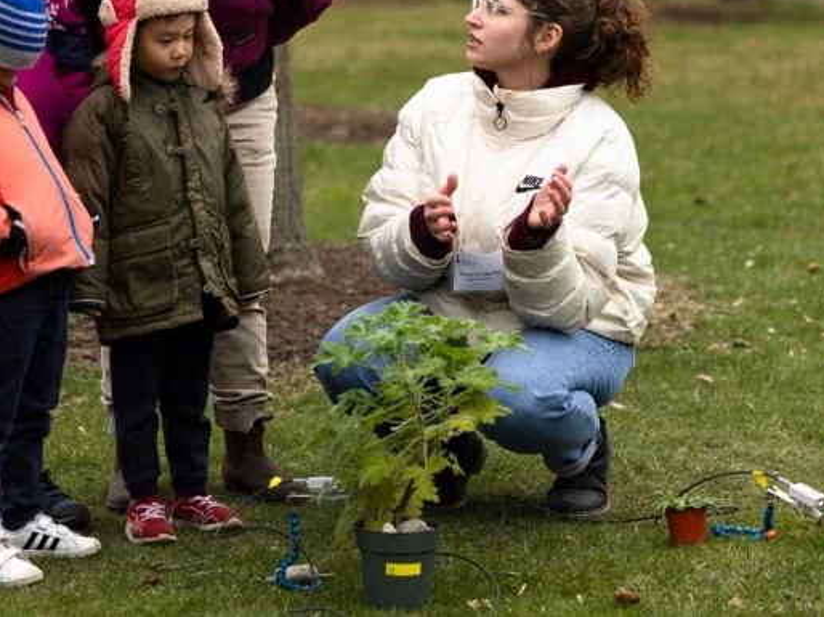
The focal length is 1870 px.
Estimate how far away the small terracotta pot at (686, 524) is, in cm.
496.9
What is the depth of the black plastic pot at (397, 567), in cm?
447.3
